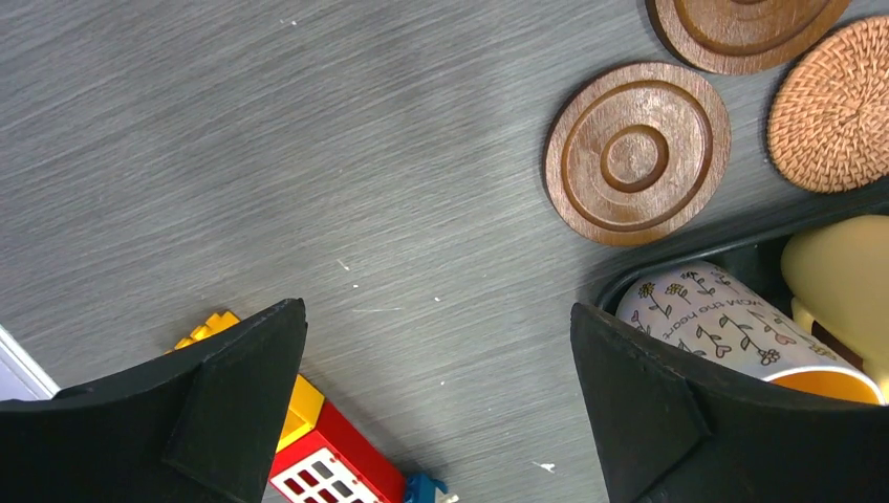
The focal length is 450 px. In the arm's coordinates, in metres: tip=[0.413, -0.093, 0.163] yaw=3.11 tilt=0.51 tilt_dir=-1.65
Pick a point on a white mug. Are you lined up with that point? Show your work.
White mug: pixel (687, 304)
Going straight down, the gripper lands at: (434, 199)
Offset right in the picture: about 0.143 m
Offset up in the picture: about -0.048 m
Picture right, in the arm's axes = (cos(yaw), sin(yaw)) = (cos(3.11), sin(3.11)) = (-1.000, 0.032)
Picture up, in the arm's axes = (-sin(yaw), cos(yaw)) = (-0.032, -1.000)
Move = offset right * picture right + offset up * picture up = 0.143 * (-1.000, 0.032) + (-0.048) * (-0.032, -1.000) = (-0.141, 0.053) m
Goal = tip + move = (0.413, -0.093) + (-0.141, 0.053) = (0.272, -0.040) m
Distance to move = sqrt((-0.141)^2 + 0.053^2) = 0.151 m
Lined up (within 0.02 m)? 0.151 >= 0.02, so no
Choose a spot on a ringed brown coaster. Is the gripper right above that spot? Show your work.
Ringed brown coaster: pixel (640, 138)
Going straight down, the gripper lands at: (434, 199)
Offset right in the picture: about 0.123 m
Offset up in the picture: about 0.038 m
Picture right, in the arm's axes = (cos(yaw), sin(yaw)) = (cos(3.11), sin(3.11)) = (-1.000, 0.032)
Picture up, in the arm's axes = (-sin(yaw), cos(yaw)) = (-0.032, -1.000)
Move = offset right * picture right + offset up * picture up = 0.123 * (-1.000, 0.032) + 0.038 * (-0.032, -1.000) = (-0.124, -0.034) m
Goal = tip + move = (0.413, -0.093) + (-0.124, -0.034) = (0.289, -0.127) m
Distance to move = sqrt((-0.124)^2 + (-0.034)^2) = 0.129 m
Lined up (within 0.02 m)? 0.129 >= 0.02, so no
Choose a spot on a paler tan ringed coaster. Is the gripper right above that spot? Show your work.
Paler tan ringed coaster: pixel (828, 121)
Going straight down, the gripper lands at: (434, 199)
Offset right in the picture: about 0.233 m
Offset up in the picture: about 0.049 m
Picture right, in the arm's axes = (cos(yaw), sin(yaw)) = (cos(3.11), sin(3.11)) = (-1.000, 0.032)
Picture up, in the arm's axes = (-sin(yaw), cos(yaw)) = (-0.032, -1.000)
Move = offset right * picture right + offset up * picture up = 0.233 * (-1.000, 0.032) + 0.049 * (-0.032, -1.000) = (-0.235, -0.042) m
Goal = tip + move = (0.413, -0.093) + (-0.235, -0.042) = (0.178, -0.135) m
Distance to move = sqrt((-0.235)^2 + (-0.042)^2) = 0.239 m
Lined up (within 0.02 m)? 0.239 >= 0.02, so no
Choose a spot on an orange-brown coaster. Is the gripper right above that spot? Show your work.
Orange-brown coaster: pixel (736, 37)
Going straight down, the gripper lands at: (434, 199)
Offset right in the picture: about 0.163 m
Offset up in the picture: about 0.093 m
Picture right, in the arm's axes = (cos(yaw), sin(yaw)) = (cos(3.11), sin(3.11)) = (-1.000, 0.032)
Picture up, in the arm's axes = (-sin(yaw), cos(yaw)) = (-0.032, -1.000)
Move = offset right * picture right + offset up * picture up = 0.163 * (-1.000, 0.032) + 0.093 * (-0.032, -1.000) = (-0.166, -0.088) m
Goal = tip + move = (0.413, -0.093) + (-0.166, -0.088) = (0.247, -0.181) m
Distance to move = sqrt((-0.166)^2 + (-0.088)^2) = 0.188 m
Lined up (within 0.02 m)? 0.188 >= 0.02, so no
